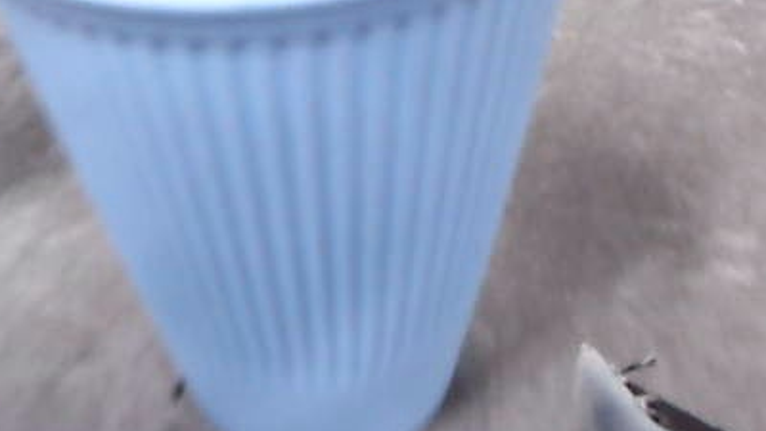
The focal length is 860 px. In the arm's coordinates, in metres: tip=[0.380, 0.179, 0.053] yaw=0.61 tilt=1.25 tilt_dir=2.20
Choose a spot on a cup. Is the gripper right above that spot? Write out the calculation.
Cup: pixel (288, 129)
Spot straight below the gripper: (290, 387)
Gap right in the image ≈ 0.002 m
Gap up in the image ≈ -0.010 m (as if seen from straight overhead; perspective puts the point's pixel above the landing spot)
Image right, in the arm's axes = (cos(yaw), sin(yaw)) = (cos(0.61), sin(0.61)) = (0.820, 0.573)
Image up, in the arm's axes = (-sin(yaw), cos(yaw)) = (-0.573, 0.820)
Move = gap right × image right + gap up × image up = 0.002 × (0.820, 0.573) + (-0.010) × (-0.573, 0.820) = (0.007, -0.007) m
Target = tip + move = (0.380, 0.179) + (0.007, -0.007) = (0.387, 0.172) m
Distance to move = √(0.007² + (-0.007)²) = 0.010 m
Lined up (within 0.02 m)? 0.010 < 0.02, so yes
